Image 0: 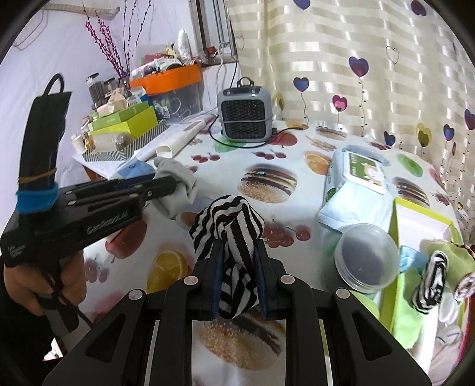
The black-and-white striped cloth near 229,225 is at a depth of 4.5 inches.
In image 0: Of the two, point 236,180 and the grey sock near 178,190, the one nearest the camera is the grey sock near 178,190.
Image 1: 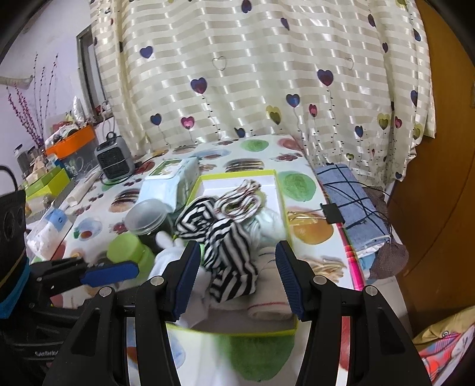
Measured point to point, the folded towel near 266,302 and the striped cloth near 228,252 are 2.4 inches apart.
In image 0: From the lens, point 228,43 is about 20.0 inches away.
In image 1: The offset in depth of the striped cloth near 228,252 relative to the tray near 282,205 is -4.2 inches.
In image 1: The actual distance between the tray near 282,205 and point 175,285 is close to 8.8 inches.
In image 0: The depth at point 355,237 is 5.5 inches.
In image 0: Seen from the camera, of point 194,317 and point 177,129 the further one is point 177,129.
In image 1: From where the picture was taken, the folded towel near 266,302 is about 5.5 inches away.
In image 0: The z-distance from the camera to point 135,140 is 18.8 inches.
